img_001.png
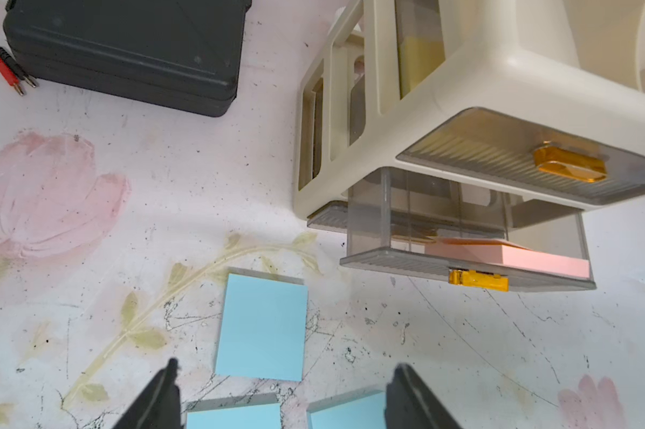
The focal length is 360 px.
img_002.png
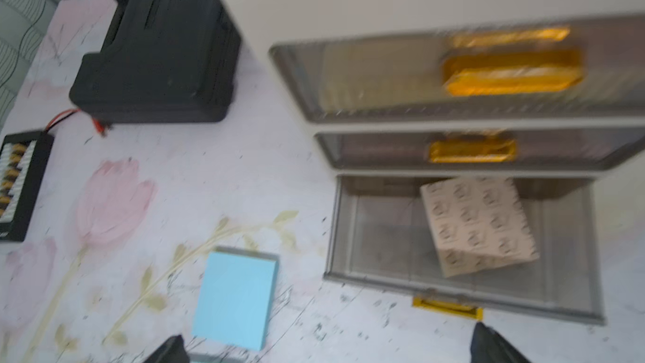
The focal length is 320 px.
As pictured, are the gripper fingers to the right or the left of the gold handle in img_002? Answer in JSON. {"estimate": "left"}
